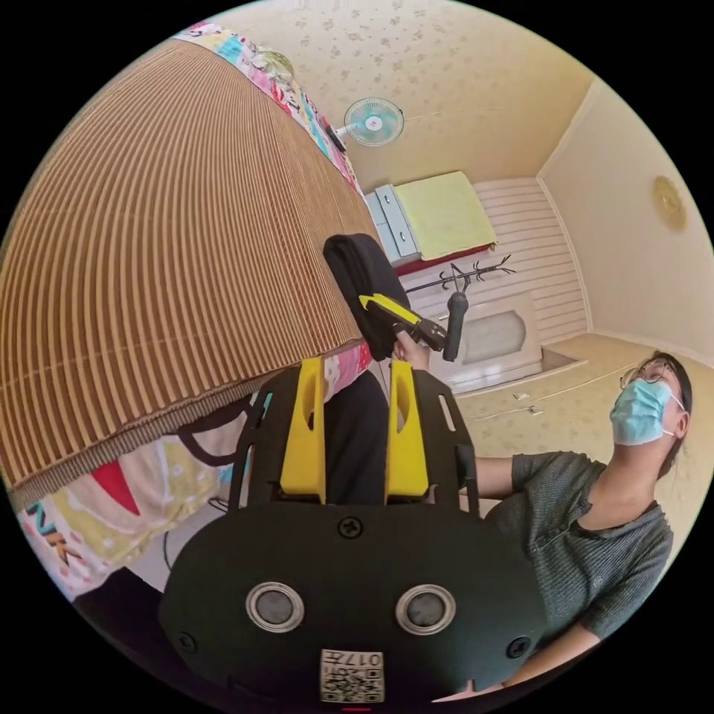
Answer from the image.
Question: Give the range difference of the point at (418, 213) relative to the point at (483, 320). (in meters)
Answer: -0.53 meters

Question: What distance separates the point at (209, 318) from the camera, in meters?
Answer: 0.19 meters

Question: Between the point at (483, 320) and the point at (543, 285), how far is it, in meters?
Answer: 1.34 meters

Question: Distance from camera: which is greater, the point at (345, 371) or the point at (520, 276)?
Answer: the point at (520, 276)

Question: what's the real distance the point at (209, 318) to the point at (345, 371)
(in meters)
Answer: 0.35 meters

